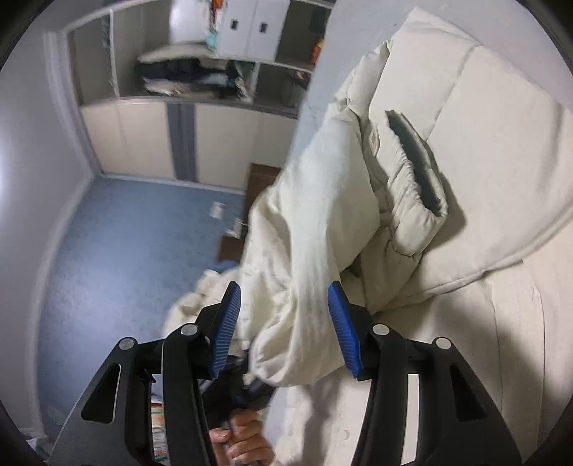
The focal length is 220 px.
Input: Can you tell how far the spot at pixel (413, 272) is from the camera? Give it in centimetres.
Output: 14.3 cm.
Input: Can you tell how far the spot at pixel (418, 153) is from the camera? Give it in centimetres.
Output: 13.1 cm.
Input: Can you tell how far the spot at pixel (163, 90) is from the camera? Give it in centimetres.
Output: 126.8 cm.
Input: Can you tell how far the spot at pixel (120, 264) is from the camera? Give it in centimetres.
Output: 151.2 cm.
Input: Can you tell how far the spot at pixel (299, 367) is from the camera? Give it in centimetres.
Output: 14.8 cm.
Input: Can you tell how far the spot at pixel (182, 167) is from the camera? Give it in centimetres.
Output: 184.7 cm.
